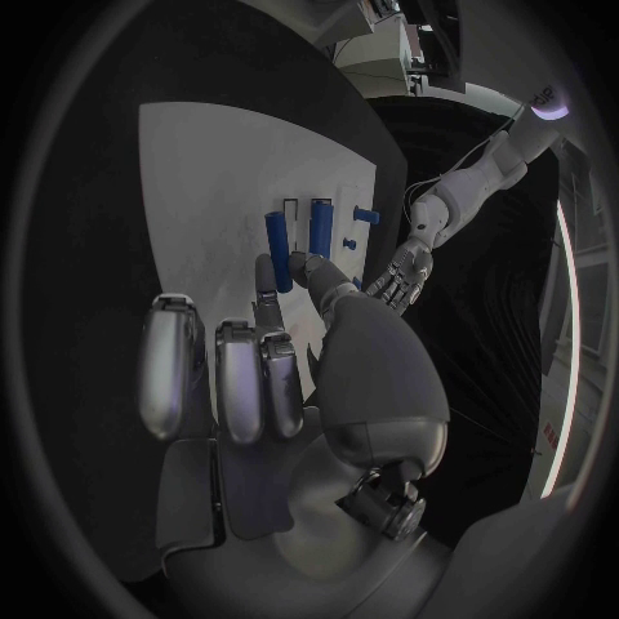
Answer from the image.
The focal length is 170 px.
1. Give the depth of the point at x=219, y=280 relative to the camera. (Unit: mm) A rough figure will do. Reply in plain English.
Relative to the camera, the point at x=219, y=280 sits at a depth of 144 mm.
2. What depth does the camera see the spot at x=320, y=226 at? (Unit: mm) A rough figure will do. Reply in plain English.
The estimated depth of the spot at x=320, y=226 from the camera is 190 mm.
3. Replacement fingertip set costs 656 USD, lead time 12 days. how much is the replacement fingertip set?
The replacement fingertip set costs 656 USD.
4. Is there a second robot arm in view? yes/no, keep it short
Yes, on the right.
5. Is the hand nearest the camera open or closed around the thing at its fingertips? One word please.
Closed
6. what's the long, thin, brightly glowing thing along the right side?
It's a strip of white light.
